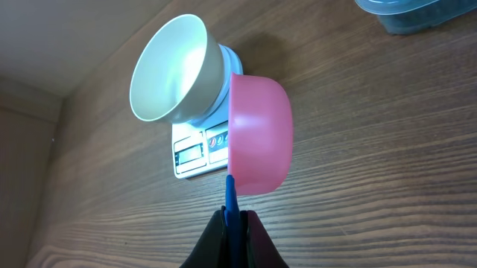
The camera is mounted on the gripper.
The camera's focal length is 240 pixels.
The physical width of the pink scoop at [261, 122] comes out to 3.4 cm.
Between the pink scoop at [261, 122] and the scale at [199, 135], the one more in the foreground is the pink scoop.
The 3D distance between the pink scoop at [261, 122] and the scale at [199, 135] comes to 26.8 cm.
